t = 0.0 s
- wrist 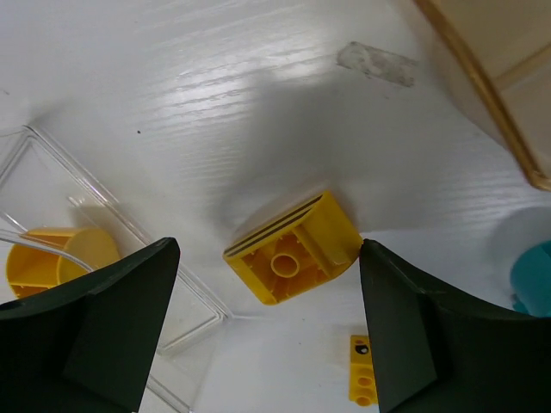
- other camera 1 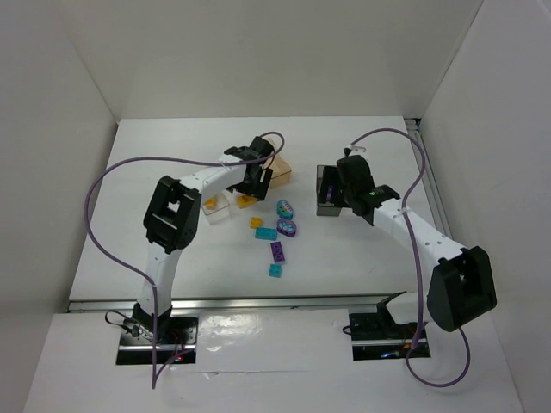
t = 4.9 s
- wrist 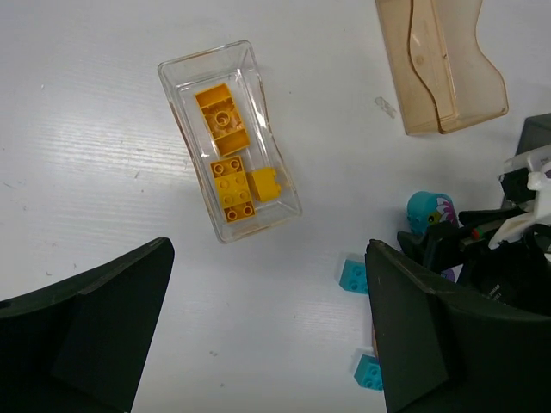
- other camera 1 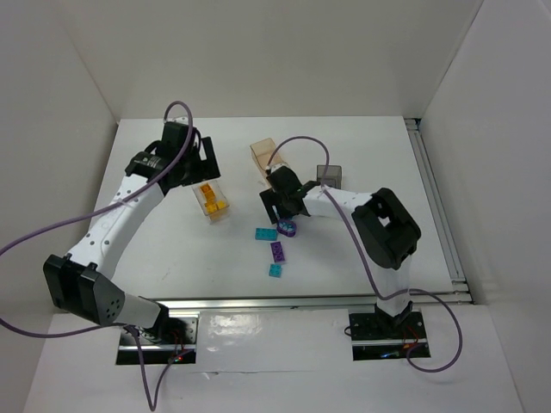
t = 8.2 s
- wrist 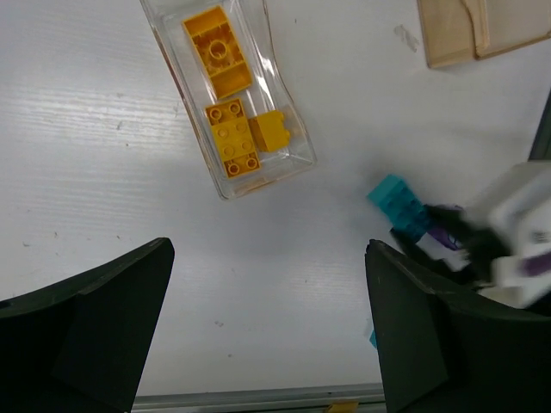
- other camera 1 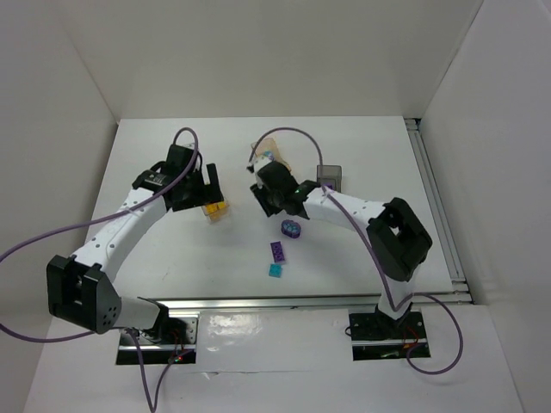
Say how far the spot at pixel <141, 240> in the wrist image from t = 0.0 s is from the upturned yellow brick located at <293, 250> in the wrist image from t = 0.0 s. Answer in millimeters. approx 94 mm
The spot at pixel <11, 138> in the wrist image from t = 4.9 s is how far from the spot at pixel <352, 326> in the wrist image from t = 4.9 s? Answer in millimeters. Approximately 409 mm.
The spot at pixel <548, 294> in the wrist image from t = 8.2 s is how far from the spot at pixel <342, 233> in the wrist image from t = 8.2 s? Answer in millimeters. Estimated: 185 mm.
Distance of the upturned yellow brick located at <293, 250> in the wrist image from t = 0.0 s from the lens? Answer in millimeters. That's 149 mm.
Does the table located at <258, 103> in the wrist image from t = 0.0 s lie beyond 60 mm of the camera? Yes.
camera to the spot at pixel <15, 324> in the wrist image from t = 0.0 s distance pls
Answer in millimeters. About 63 mm from the camera.
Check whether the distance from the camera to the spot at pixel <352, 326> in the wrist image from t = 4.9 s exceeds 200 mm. Yes.
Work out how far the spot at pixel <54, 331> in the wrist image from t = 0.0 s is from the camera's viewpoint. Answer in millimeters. 73 mm or so.
